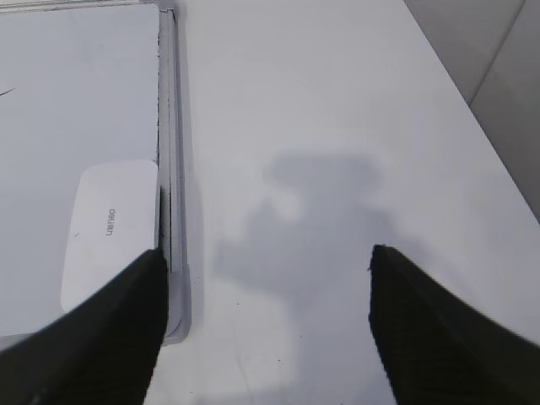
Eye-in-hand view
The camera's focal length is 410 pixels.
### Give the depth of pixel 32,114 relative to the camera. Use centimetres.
42.6 cm

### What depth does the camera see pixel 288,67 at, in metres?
0.485 m

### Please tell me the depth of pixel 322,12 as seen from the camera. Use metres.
0.552 m

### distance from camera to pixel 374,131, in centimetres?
42.6 cm

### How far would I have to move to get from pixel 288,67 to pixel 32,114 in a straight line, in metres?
0.279 m

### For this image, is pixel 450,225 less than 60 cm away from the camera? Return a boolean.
true

